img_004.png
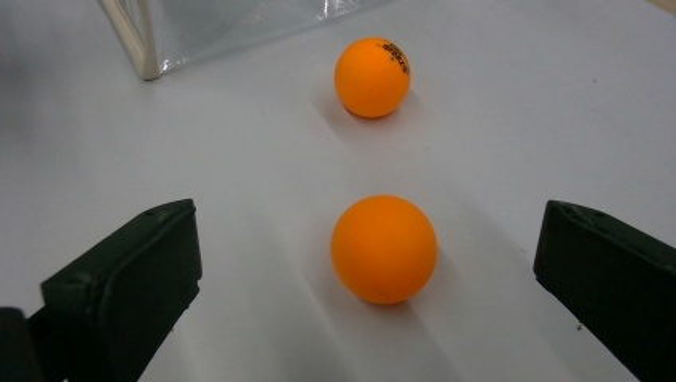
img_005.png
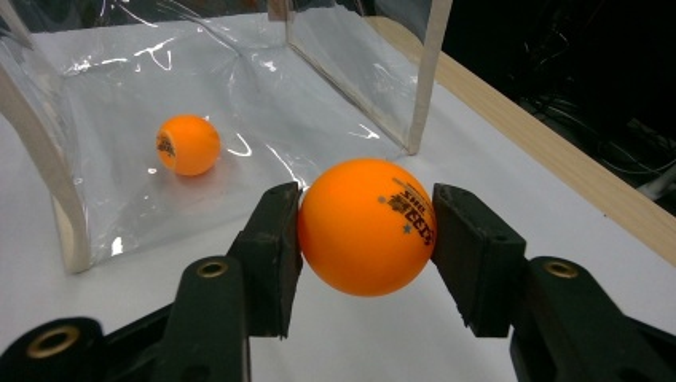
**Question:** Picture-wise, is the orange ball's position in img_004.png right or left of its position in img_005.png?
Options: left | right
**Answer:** right

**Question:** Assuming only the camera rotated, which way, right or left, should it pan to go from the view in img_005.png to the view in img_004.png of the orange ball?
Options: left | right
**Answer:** left

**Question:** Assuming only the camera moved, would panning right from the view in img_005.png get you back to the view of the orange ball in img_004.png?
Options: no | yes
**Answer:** no

